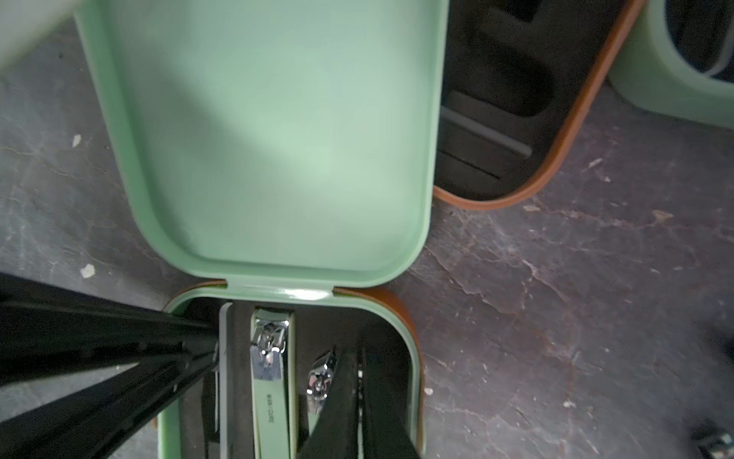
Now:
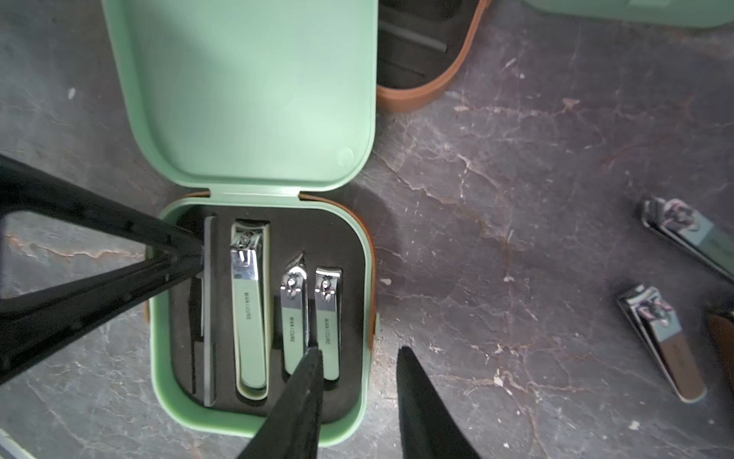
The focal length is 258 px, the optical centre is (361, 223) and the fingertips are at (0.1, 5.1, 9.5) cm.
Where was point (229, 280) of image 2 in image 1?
[249, 378]
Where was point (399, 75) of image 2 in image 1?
[468, 173]
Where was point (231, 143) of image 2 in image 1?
[254, 226]
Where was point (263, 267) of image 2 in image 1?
[288, 363]
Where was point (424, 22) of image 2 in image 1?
[503, 116]
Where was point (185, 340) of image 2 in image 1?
[198, 440]
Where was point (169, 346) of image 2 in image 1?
[179, 446]
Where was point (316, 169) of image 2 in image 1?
[356, 261]
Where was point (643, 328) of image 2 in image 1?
out of view
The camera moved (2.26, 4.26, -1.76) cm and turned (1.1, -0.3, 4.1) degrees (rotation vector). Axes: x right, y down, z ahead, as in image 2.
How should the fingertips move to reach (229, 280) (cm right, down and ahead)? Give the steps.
Same point in image 1: (249, 378)
Lens distortion: small
Corrected for the turn = (249, 378) rotated by (-1.1, 0.3, -4.1) degrees = (261, 392)
Disparity in y = 392 - 280 = 112 px
Pixels from centre = 392 - 223 = 169 px
Depth = (focal length * move down - pixels from centre * move ahead) / disparity = (258 * 4.26 - 169 * (-1.76)) / 112 = (1099.08 - (-297.44)) / 112 = 1396.52 / 112 = 12.5 cm
Right of the camera ≈ -6.4 cm
Down from the camera ≈ 2.6 cm
Offset = (right, down, depth) - fingertips = (-6.4, 2.6, 12.5) - (0.1, 5.1, 9.5) = (-6.5, -2.5, 3.0) cm
If I closed now, would that point be between the fingertips? no
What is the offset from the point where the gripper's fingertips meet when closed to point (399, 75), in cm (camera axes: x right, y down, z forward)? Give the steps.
Same point in image 1: (468, 173)
Lens distortion: small
Corrected for the turn = (468, 173) rotated by (-1.1, 0.3, -4.1) degrees = (466, 170)
Disparity in y = 170 - 75 = 95 px
Pixels from centre = 170 - 223 = -53 px
Depth = (focal length * move down - pixels from centre * move ahead) / disparity = (258 * 4.26 - (-53) * (-1.76)) / 95 = (1099.08 - 93.28) / 95 = 1005.8 / 95 = 10.6 cm
Right of the camera ≈ 1.6 cm
Down from the camera ≈ -5.7 cm
Offset = (right, down, depth) - fingertips = (1.6, -5.7, 10.6) - (0.1, 5.1, 9.5) = (1.5, -10.8, 1.1) cm
If I closed now, would that point be between the fingertips? no
